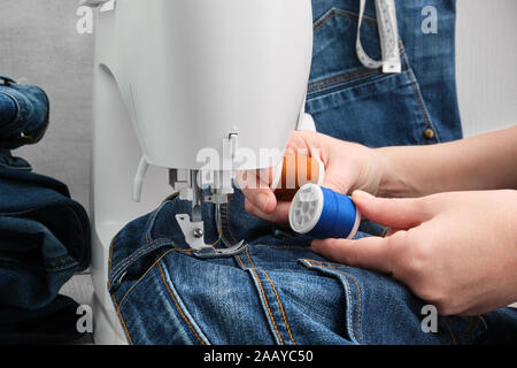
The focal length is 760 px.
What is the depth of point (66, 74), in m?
0.742
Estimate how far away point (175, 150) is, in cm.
46.3
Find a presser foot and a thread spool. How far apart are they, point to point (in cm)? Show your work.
Presser foot: at (199, 240), depth ≈ 53.3 cm
Thread spool: at (323, 214), depth ≈ 48.8 cm
Gap across the image ≈ 8.6 cm
Depth gap = 53.3 − 48.8 = 4.5 cm
Distance = √(gap across the image² + depth gap²) = √(8.6² + 4.5²) = 9.7 cm
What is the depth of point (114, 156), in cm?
55.7
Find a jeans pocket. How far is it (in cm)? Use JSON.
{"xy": [363, 89], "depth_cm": 79.6}
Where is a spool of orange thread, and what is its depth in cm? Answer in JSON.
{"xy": [296, 175], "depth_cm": 57.0}
